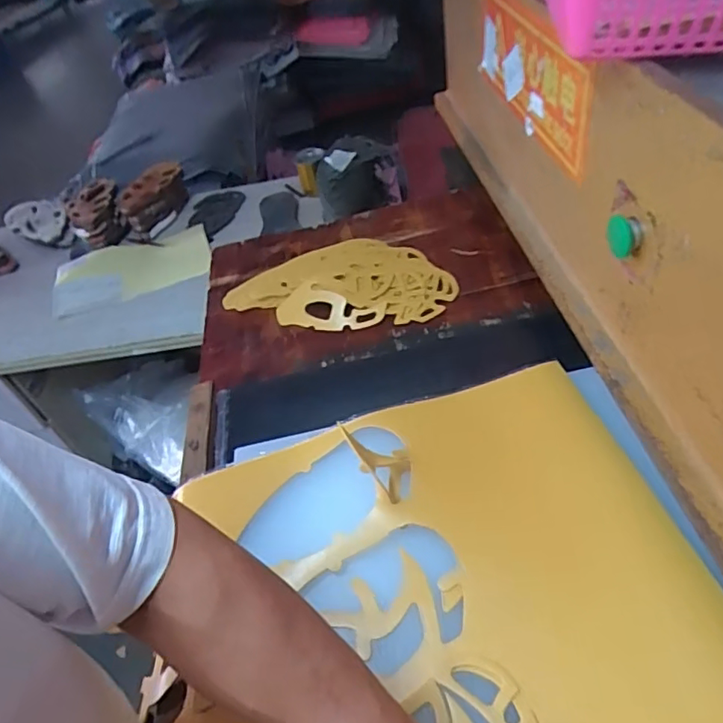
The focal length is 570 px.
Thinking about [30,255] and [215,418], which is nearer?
[215,418]

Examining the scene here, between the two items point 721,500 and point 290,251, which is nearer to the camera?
point 721,500

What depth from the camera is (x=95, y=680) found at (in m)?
0.34

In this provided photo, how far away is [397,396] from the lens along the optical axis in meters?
0.69

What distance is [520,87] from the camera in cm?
66.7

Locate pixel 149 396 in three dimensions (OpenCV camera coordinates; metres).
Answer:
(-0.544, 0.091, 1.446)

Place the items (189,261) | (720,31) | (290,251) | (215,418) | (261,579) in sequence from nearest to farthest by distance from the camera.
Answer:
(261,579) → (720,31) → (215,418) → (290,251) → (189,261)

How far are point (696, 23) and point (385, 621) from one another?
21.26 inches

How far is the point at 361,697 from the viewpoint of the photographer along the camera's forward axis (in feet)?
1.13

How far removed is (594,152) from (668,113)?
0.14 meters

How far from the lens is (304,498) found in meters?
0.63

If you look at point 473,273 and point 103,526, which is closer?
point 103,526

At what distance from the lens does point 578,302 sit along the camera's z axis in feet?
2.09

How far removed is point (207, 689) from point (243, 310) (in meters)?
0.65

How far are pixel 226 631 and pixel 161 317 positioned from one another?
37.71 inches

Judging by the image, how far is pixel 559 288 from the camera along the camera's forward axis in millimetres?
669

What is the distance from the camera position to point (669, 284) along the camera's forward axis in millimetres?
468

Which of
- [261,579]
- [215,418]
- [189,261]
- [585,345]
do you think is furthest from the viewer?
[189,261]

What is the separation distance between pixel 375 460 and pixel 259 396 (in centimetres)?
25.4

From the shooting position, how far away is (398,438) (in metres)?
0.63

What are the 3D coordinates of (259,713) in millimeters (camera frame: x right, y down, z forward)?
(-59, 205, 330)

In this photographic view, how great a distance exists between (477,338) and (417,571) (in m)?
0.34

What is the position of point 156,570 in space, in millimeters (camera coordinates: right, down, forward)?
(-117, 119, 323)
